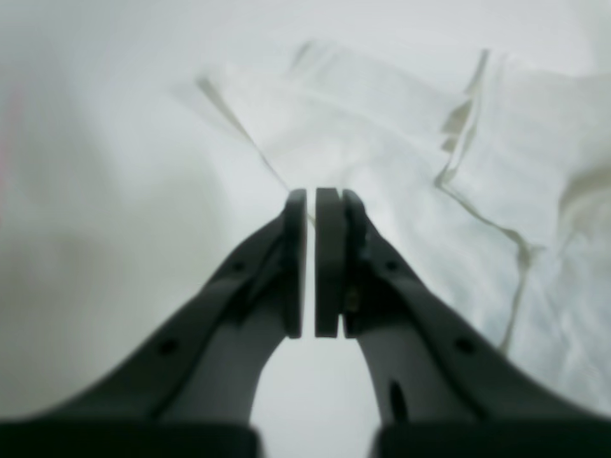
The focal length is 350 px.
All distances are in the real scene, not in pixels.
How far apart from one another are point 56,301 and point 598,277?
0.320 m

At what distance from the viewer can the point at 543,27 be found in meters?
0.295

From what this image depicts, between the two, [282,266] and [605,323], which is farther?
[605,323]

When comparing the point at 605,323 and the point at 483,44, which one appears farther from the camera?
the point at 483,44

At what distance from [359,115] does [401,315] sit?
7.92 inches

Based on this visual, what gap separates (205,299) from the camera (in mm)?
73

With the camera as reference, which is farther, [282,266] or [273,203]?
[273,203]

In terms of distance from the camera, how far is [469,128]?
0.240 meters

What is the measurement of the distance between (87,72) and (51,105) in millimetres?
37

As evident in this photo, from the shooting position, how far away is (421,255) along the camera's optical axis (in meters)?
0.204

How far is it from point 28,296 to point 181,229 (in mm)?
94

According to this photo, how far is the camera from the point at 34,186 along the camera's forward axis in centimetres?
23.4

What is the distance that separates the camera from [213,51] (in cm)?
27.6

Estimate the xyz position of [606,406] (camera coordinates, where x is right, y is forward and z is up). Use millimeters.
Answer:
(159, 172, -94)

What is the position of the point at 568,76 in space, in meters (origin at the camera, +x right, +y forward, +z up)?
(0.212, 0.269, 0.123)

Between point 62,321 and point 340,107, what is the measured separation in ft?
0.726

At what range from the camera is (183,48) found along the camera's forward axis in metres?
0.278

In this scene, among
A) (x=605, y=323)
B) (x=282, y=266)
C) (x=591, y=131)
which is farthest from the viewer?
(x=591, y=131)

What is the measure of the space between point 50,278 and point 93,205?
5.1 cm

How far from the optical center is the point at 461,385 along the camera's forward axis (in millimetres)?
52

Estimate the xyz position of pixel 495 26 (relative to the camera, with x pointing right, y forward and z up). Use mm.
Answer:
(166, 294, 177)

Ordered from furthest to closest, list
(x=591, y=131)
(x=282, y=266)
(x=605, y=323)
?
(x=591, y=131) > (x=605, y=323) > (x=282, y=266)

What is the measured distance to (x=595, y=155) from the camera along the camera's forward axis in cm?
23.2
